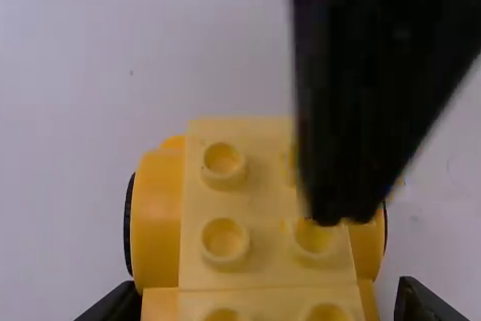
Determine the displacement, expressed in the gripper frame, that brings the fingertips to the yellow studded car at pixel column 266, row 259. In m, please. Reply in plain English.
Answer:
From the current fingertip position, the yellow studded car at pixel column 266, row 259 is reached by moving 0.000 m to the left, 0.028 m up and 0.018 m back.
